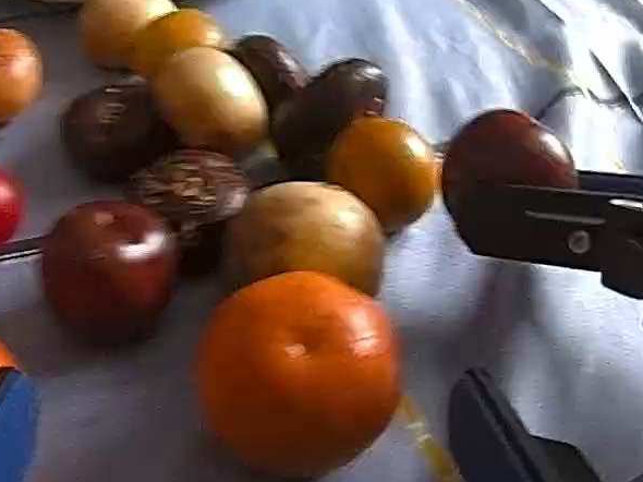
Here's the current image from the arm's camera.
Before the grasp: does the orange at x=295, y=362 fit within a 7.5 centimetres grip aperture?
=> Yes.
What is the distance between the camera and the orange at x=295, y=362 (centimetres)? Round it. Don't use digits.
=> Fourteen centimetres.
